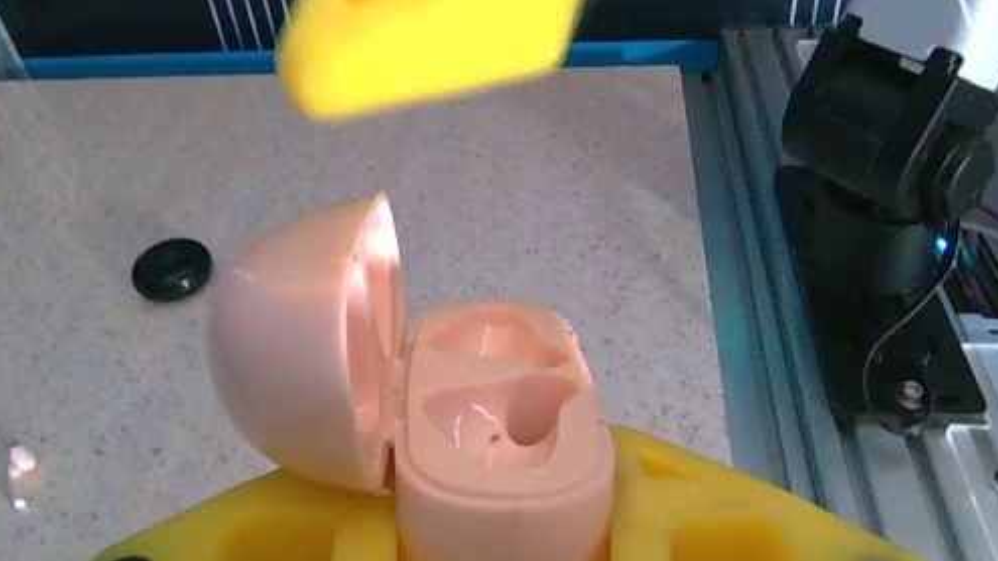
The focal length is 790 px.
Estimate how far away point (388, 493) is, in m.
0.069
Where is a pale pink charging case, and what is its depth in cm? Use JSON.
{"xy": [480, 402], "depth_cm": 7.5}
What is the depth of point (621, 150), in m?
0.573
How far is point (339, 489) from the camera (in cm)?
7.1
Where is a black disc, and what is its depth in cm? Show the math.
Position in the image: (172, 269)
Edges: (135, 288), (209, 251)
Size in pixels = √((209 - 135)² + (288 - 251)²) = 83 px
Physical size ≈ 4.9 cm
Distance = focal length × physical size / size in pixels = 790 × 4.9 / 83 = 46.6 cm
